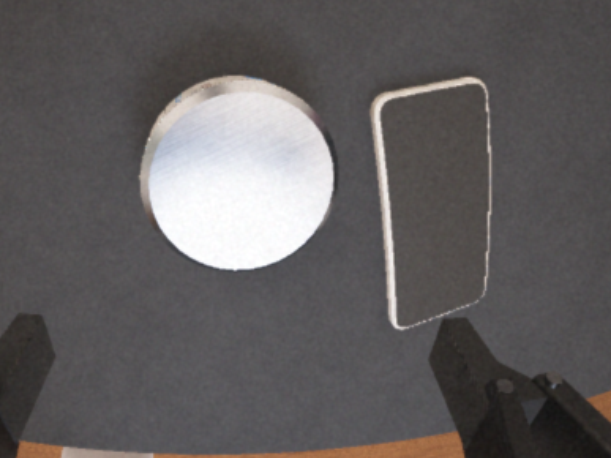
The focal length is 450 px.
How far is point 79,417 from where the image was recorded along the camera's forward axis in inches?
9.87

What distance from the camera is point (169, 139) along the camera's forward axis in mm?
165

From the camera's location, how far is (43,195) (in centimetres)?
19.1

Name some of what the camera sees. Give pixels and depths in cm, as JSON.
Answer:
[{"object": "can", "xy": [239, 174], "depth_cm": 17.8}, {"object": "phone", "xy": [433, 196], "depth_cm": 24.0}]

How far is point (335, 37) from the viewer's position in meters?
0.200

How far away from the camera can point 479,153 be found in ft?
0.780

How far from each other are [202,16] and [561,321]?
356 mm

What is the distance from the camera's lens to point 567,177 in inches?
10.89

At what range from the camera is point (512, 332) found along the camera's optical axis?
0.323m

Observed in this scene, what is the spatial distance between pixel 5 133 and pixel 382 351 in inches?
10.16

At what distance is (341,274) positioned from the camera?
25.4 centimetres

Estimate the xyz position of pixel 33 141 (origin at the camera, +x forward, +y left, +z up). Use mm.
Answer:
(179, 126, 41)

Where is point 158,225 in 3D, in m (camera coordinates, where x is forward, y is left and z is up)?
(0.178, 0.061, 0.001)

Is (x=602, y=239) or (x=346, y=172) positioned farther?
(x=602, y=239)

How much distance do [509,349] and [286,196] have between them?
25.2cm

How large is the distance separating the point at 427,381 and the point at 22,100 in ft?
1.041
